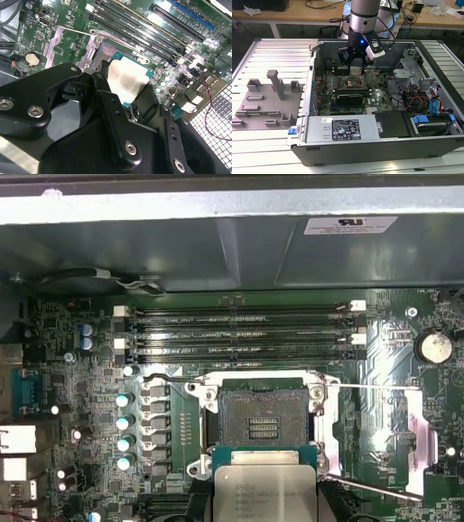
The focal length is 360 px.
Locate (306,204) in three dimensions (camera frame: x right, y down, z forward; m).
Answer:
(0.019, -0.036, 0.090)

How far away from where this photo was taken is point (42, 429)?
0.224 m

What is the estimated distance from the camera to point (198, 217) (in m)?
0.092

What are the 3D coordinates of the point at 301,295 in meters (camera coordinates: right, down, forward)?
(0.046, -0.034, 0.237)

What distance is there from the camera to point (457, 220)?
0.121 metres

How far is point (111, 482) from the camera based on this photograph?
243 mm

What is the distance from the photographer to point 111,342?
24.5 centimetres

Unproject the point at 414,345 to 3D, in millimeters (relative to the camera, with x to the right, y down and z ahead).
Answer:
(122, -2, 233)

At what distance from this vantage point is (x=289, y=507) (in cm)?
14.2

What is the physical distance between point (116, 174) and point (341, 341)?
0.177 meters

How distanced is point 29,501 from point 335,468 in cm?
19.9

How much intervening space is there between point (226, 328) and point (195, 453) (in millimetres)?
88

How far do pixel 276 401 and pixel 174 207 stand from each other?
0.165 meters

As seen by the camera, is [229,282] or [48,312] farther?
[48,312]

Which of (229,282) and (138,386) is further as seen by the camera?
(138,386)

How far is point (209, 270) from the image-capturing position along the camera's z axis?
0.638 ft

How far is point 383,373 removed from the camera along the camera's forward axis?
23.5cm

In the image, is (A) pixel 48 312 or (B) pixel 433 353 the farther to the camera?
(A) pixel 48 312

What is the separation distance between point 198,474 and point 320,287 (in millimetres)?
149

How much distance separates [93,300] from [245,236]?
148 mm

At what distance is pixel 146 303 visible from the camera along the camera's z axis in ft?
0.794
